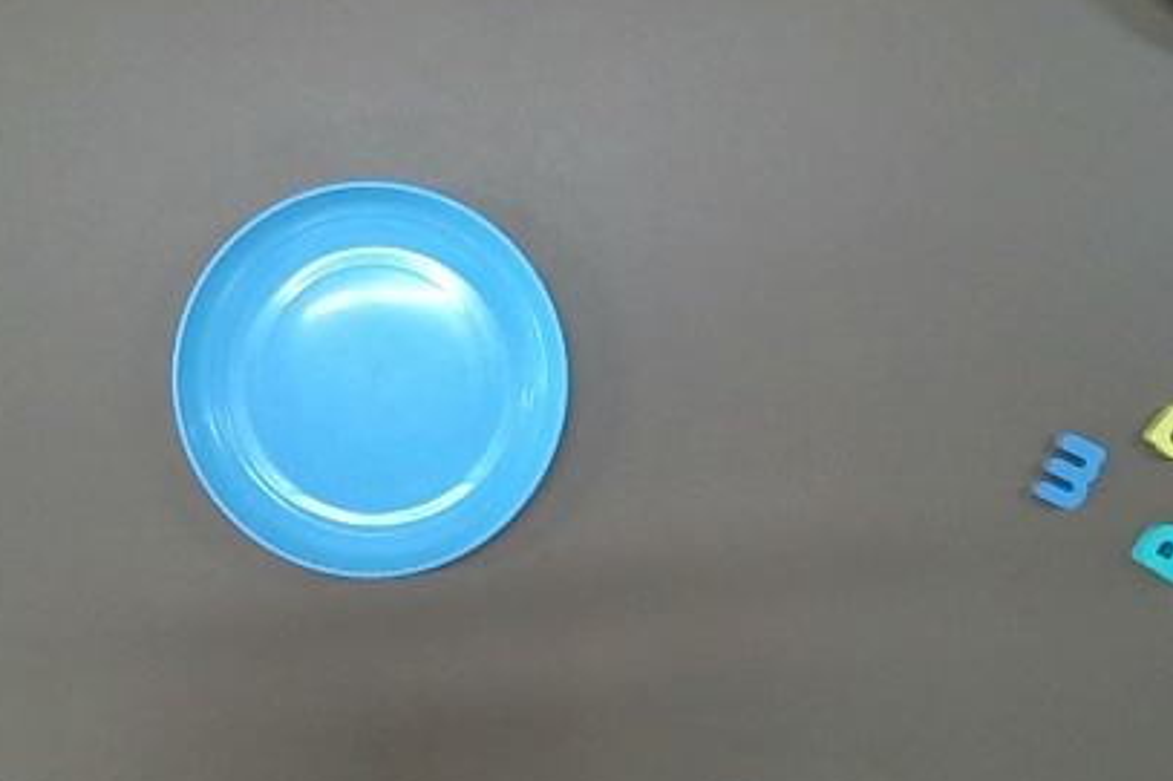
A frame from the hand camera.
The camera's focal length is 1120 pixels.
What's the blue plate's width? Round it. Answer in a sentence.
It measures about 20 cm.
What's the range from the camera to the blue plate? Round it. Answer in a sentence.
The depth is 58 cm.
